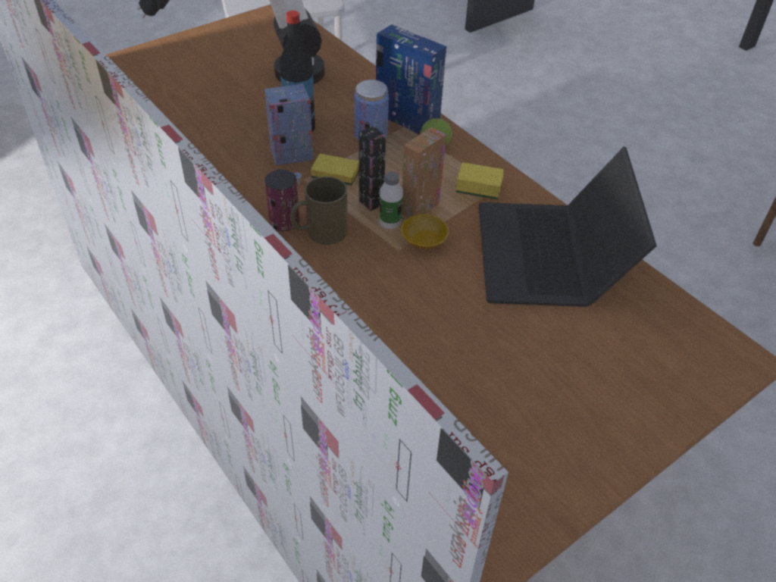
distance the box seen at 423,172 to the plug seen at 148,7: 0.80 m
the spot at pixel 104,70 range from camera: 1.31 m
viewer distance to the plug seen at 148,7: 1.86 m
